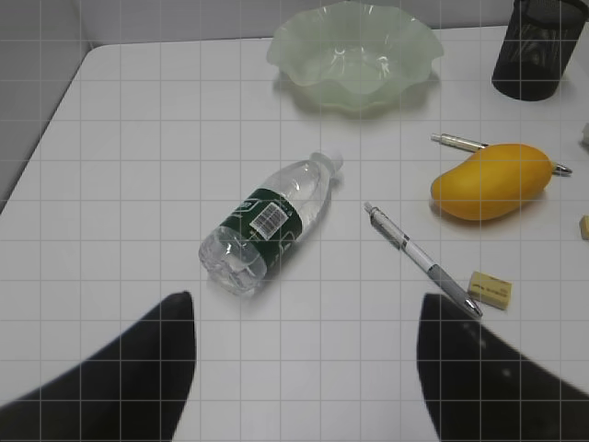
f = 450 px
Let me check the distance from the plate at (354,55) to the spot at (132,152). 0.334 meters
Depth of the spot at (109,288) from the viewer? 0.407 meters
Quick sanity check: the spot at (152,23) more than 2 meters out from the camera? No
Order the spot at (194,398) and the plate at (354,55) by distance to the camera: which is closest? The spot at (194,398)
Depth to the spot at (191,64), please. 0.657 meters
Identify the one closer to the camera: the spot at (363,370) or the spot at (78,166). The spot at (363,370)
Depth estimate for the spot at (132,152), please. 0.531 meters
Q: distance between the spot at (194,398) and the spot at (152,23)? 0.554 meters
